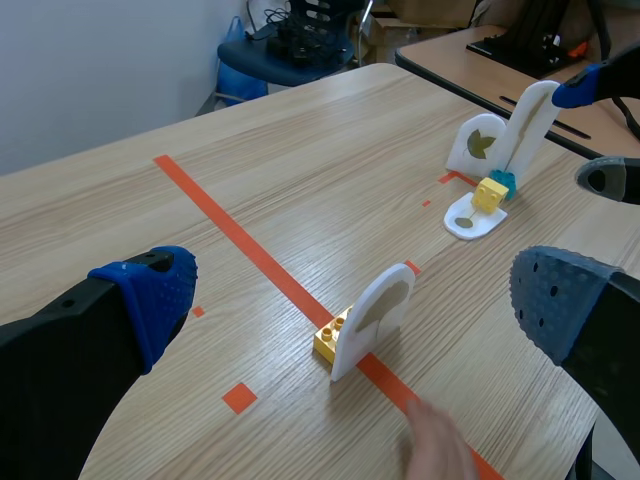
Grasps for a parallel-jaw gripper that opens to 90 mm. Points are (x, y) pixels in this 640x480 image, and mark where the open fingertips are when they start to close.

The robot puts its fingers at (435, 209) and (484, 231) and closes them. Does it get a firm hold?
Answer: No

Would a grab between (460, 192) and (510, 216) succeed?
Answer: Yes

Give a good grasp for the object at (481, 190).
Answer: [[458, 190], [511, 220]]

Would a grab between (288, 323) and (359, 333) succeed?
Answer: No

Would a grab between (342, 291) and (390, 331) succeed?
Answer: Yes

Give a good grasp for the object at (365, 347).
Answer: [[349, 280], [401, 330]]

